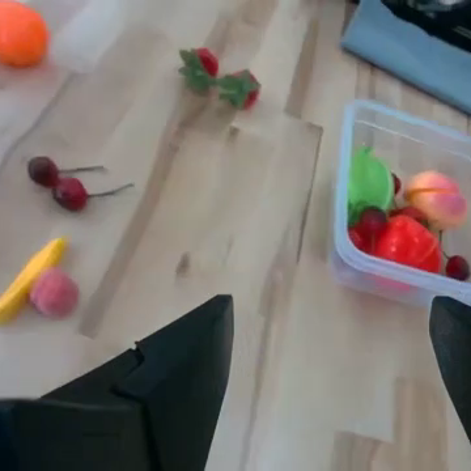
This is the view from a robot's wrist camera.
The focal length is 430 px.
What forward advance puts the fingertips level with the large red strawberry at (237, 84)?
321 millimetres.
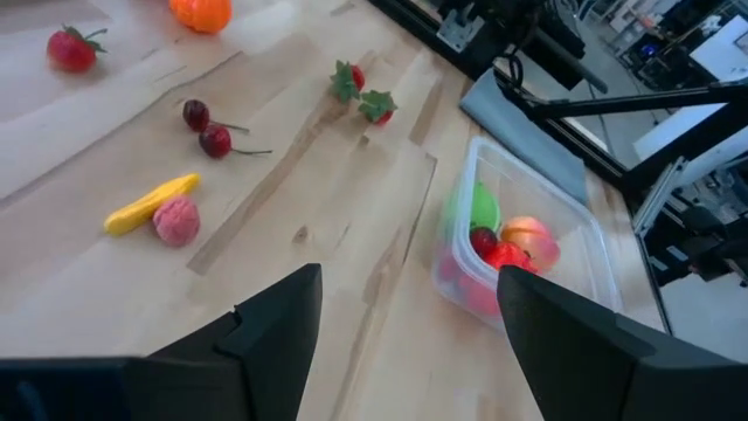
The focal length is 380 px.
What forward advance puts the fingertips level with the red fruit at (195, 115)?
188 millimetres.
